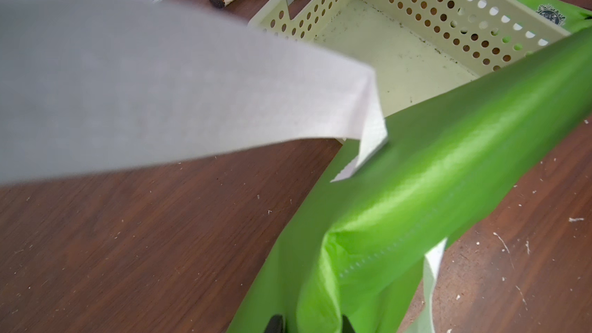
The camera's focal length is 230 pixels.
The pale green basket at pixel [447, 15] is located 37 centimeters from the end effector's fingertips.
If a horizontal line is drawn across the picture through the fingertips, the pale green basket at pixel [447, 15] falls above it.
